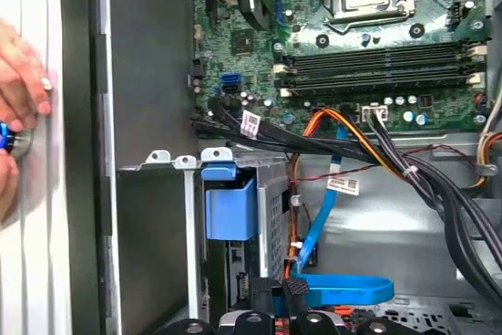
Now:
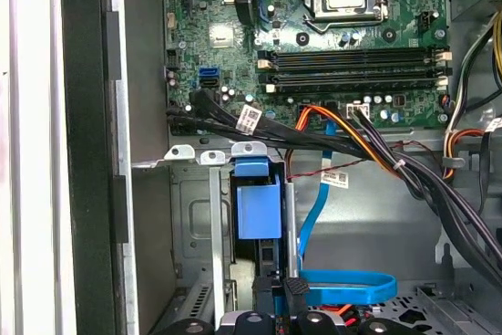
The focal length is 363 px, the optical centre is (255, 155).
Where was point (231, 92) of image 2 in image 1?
[250, 97]
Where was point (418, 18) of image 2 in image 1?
[450, 10]
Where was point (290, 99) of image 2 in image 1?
[307, 103]
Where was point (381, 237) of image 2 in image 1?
[410, 248]
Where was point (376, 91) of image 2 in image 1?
[399, 92]
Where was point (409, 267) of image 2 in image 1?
[442, 283]
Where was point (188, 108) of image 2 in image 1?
[210, 113]
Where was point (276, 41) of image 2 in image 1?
[296, 45]
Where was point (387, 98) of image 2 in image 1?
[411, 98]
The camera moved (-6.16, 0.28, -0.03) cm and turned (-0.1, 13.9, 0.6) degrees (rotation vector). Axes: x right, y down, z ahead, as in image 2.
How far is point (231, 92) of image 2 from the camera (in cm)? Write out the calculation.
Match in image 1: (250, 97)
Lens distortion: small
With the camera's turn undone = (250, 97) rotated by (0.1, -13.9, -0.6) degrees = (159, 95)
Parallax in x = 159 − 231 = -72 px
Pixels from centre = 159 − 255 = -96 px
Depth = (focal length × move right − pixels from centre × move ahead) / parallax = (363 × (-6.16) − (-96) × (-0.03)) / (-72) = (-2236.08 − 2.88) / (-72) = -2238.96 / (-72) = 31.1 cm
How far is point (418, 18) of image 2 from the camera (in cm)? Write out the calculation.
Match in image 1: (450, 10)
Lens distortion: small
With the camera's turn undone = (450, 10) rotated by (0.1, -13.9, -0.6) degrees = (347, 21)
Parallax in x = 347 − 418 = -71 px
Pixels from centre = 347 − 255 = 92 px
Depth = (focal length × move right − pixels from centre × move ahead) / parallax = (363 × (-6.16) − 92 × (-0.03)) / (-71) = (-2236.08 − (-2.76)) / (-71) = -2233.32 / (-71) = 31.5 cm
